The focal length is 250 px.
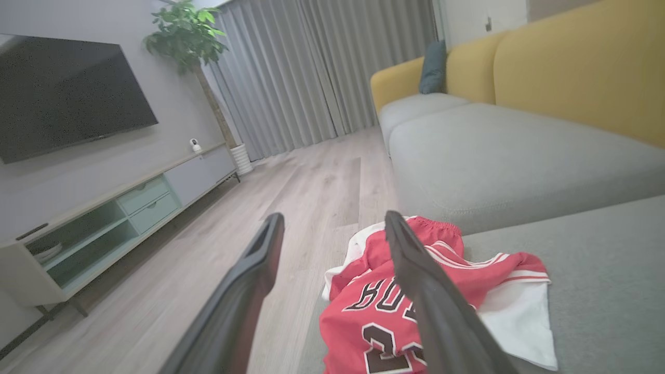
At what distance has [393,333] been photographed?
0.247 metres

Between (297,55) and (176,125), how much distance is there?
1.813 metres

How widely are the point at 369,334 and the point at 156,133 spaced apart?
2.894 meters

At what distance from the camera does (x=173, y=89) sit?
278.2 cm

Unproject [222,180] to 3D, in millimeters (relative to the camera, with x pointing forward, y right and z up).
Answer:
(2713, -1173, 189)

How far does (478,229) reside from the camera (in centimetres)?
55.7

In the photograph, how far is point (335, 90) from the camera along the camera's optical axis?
3.553 metres

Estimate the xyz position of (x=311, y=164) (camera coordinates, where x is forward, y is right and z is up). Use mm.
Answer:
(2781, -222, 369)

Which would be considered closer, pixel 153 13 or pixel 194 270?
pixel 194 270

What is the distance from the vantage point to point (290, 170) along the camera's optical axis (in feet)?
9.231

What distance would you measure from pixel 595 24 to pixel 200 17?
132.88 inches

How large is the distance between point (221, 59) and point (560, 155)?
13.324 ft

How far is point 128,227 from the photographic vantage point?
67.29 inches

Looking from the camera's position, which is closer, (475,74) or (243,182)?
(475,74)

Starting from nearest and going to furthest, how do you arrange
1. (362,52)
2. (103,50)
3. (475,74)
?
(475,74), (103,50), (362,52)

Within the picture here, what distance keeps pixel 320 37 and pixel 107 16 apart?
88.44 inches

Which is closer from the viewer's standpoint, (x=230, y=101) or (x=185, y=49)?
(x=185, y=49)

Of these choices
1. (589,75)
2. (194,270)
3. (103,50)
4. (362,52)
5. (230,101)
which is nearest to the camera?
(589,75)

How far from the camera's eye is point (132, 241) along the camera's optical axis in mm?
1702

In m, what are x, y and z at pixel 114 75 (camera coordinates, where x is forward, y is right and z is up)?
(2.051, -1.829, 1.036)

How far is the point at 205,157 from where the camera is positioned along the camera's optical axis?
2522 millimetres

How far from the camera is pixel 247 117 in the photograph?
383.9 cm

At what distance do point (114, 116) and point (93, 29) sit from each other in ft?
2.645
